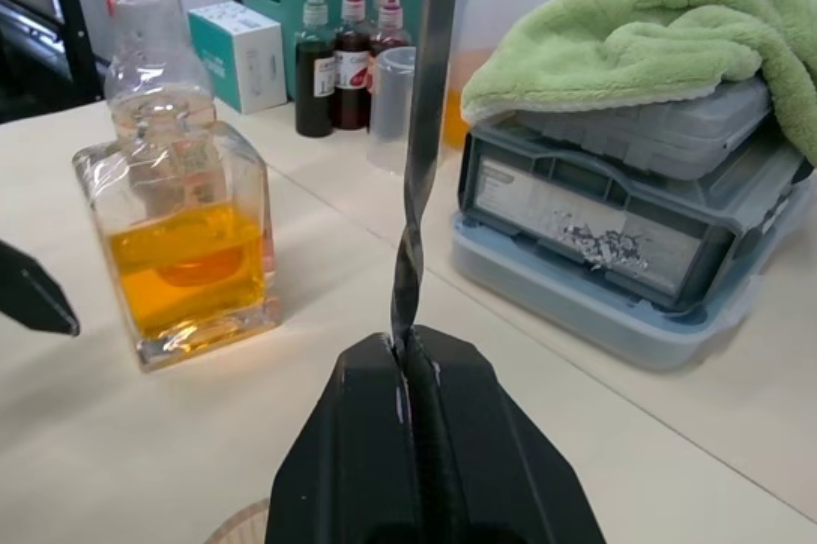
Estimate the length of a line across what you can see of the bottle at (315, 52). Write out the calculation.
Physical size ≈ 3.4 cm
Endpoints: (296, 52), (334, 52)
Size in pixels = 334 - 296 = 38 px
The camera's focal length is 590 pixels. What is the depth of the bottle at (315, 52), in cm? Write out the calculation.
Distance = focal length * physical size / size in pixels = 590 * 3.4 / 38 = 52.8 cm
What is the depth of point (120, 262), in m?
0.295
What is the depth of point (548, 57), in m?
0.324
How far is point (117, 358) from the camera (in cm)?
34.9
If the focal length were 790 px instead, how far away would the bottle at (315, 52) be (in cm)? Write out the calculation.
Distance = focal length * physical size / size in pixels = 790 * 3.4 / 38 = 70.7 cm
